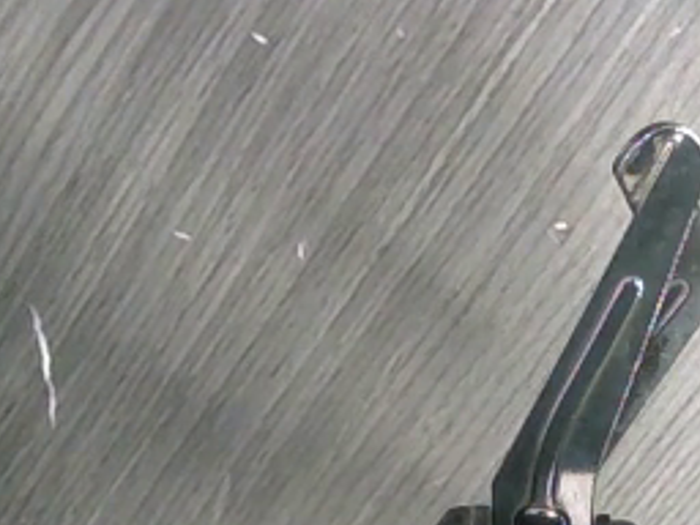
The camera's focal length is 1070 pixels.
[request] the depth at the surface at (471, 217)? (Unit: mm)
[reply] Approximately 223 mm.
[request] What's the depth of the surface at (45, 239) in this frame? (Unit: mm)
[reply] About 239 mm.
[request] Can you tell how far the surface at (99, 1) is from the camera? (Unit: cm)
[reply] Roughly 23.2 cm.
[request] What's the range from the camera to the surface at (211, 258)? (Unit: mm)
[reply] I'd say 234 mm.
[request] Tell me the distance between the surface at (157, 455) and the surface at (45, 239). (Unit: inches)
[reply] About 2.0 in, straight-line.
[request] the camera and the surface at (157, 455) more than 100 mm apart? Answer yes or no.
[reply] yes
